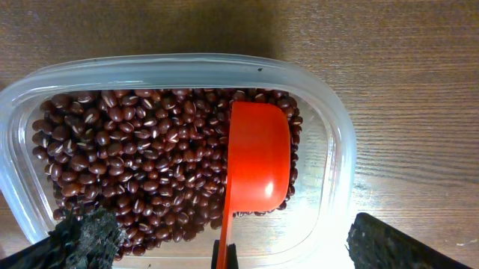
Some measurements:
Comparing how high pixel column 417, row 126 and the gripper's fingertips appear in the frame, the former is higher.
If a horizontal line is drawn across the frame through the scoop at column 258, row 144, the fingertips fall below it.
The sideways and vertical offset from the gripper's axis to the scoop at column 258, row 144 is 9mm right and 21mm up.
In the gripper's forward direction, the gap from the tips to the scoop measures 26mm.
